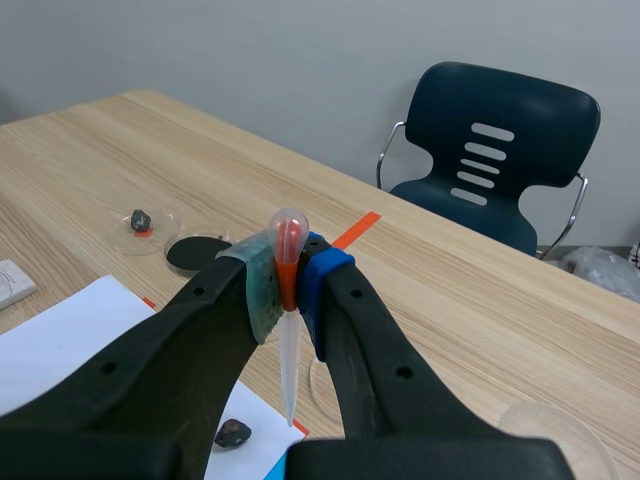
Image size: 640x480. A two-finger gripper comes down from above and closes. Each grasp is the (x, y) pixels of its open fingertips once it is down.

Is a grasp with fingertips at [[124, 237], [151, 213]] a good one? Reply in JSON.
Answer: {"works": true}

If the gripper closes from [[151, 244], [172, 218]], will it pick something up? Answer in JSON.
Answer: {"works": false, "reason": "misses"}

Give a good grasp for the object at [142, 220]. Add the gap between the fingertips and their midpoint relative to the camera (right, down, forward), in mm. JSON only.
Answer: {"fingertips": [[124, 229], [158, 221]], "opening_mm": 44, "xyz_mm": [-246, -16, 521]}

